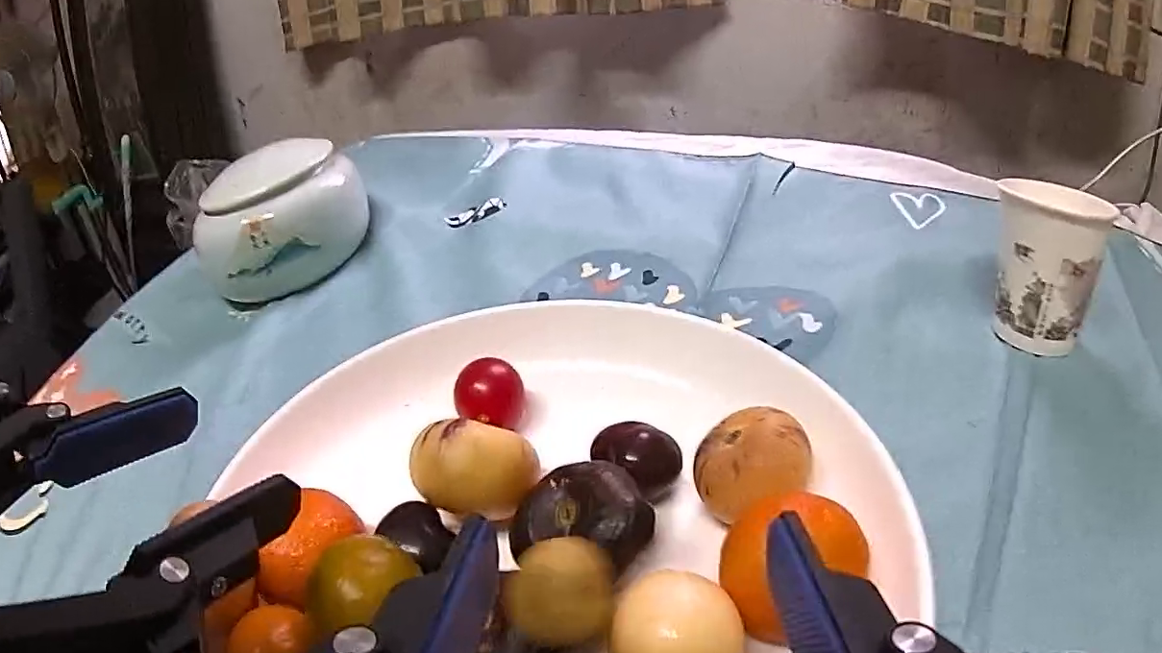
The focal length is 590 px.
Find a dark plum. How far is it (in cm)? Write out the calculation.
Pixel: (634, 445)
Opposite edges: (605, 428), (675, 479)
Apparent span = √((675 − 605)² + (479 − 428)²) = 87 px
True span ≈ 3.1 cm
Depth = focal length × true span ÷ apparent span = 590 × 3.1 ÷ 87 = 21.0 cm
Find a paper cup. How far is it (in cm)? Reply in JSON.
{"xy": [1056, 228], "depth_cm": 22.6}
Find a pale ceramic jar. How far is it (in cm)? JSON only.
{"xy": [287, 210], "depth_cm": 32.1}
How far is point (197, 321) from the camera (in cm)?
34.2
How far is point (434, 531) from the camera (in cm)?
18.1
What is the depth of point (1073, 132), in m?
0.697
